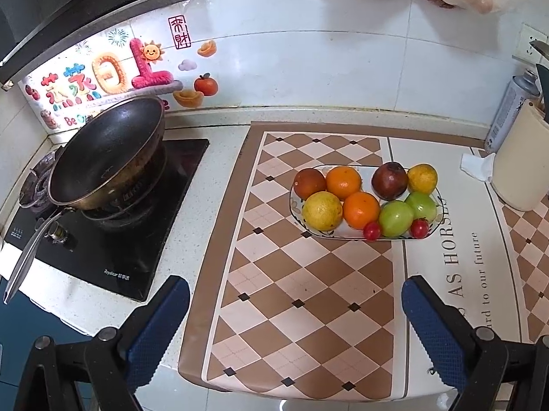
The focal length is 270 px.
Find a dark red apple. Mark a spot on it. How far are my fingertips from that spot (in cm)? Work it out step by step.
Where the fingertips would meet: pixel (293, 269), depth ≈ 13.1 cm
Dark red apple: pixel (390, 181), depth ≈ 42.8 cm
Forward = object depth − fingertip depth = 42.8 − 13.1 = 29.7 cm
Right of the fingertips ≈ 16.2 cm
Down from the fingertips ≈ -6.7 cm
Distance = √(forward² + right² + down²) = √(29.7² + 16.2² + (-6.7)²) = 34.5 cm
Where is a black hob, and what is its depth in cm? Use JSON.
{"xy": [112, 259], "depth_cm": 42.5}
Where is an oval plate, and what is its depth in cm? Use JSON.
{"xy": [344, 231], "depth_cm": 42.9}
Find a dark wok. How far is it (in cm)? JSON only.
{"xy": [97, 165], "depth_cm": 50.0}
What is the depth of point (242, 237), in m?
0.449
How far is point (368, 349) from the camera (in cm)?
32.3
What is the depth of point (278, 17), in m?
0.426
